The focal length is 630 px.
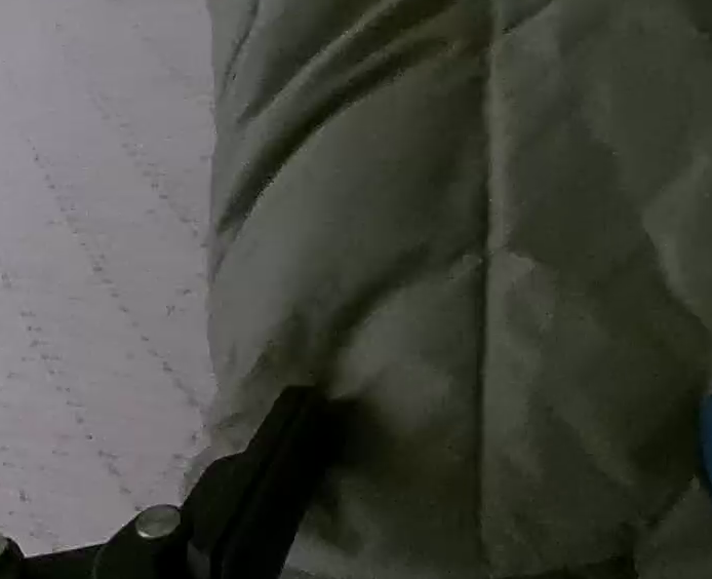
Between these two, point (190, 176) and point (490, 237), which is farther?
point (190, 176)

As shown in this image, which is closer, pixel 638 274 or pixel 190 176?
pixel 638 274

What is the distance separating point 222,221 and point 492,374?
0.071m

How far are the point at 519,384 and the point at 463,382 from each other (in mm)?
11

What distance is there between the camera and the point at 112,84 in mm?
241

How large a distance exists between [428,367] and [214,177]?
2.78 inches

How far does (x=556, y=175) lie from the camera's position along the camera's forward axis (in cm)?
13.4

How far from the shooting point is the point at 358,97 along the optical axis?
0.144m

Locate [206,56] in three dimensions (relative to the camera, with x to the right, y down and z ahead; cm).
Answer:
(-6.4, -9.0, 23.9)

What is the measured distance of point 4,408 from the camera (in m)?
0.190

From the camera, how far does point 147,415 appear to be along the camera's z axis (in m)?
0.181

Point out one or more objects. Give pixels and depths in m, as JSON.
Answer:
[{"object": "grey-green quilted jacket", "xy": [616, 163], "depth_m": 0.134}]

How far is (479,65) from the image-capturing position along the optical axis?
146 mm

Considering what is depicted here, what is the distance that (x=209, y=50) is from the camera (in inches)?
9.46

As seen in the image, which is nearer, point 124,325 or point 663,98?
point 663,98

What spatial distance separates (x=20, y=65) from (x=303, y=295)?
0.739 feet

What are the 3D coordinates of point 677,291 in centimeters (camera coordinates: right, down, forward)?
(6.8, 0.1, 12.2)

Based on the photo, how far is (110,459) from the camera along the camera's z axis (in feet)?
0.581
